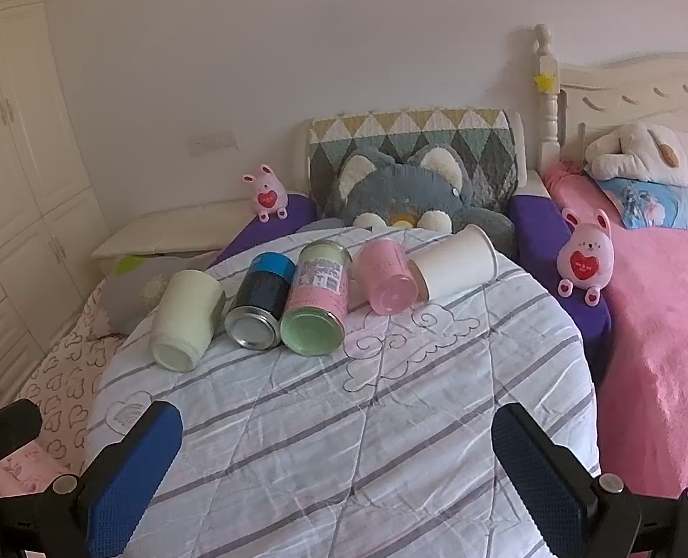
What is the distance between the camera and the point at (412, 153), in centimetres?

Roughly 109.6 cm

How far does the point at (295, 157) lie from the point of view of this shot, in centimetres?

Roughly 122.8 cm

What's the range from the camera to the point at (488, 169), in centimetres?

Roughly 103.6 cm

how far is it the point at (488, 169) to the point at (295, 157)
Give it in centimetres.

Roughly 63.7 cm

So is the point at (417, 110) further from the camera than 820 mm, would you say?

Yes

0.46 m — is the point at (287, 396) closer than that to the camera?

Yes

